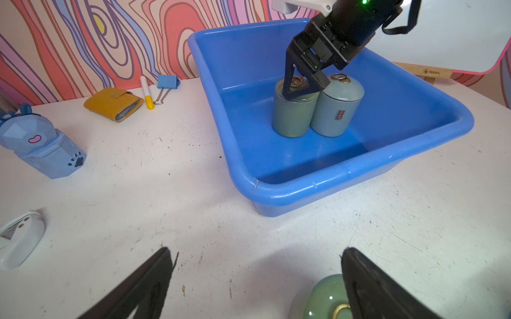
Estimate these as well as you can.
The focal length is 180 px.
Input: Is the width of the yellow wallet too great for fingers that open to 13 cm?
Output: Nope
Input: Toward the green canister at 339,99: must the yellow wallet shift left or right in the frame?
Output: Right
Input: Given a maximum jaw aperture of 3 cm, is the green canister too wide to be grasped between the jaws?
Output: Yep
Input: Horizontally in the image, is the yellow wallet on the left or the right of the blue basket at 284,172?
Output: Left
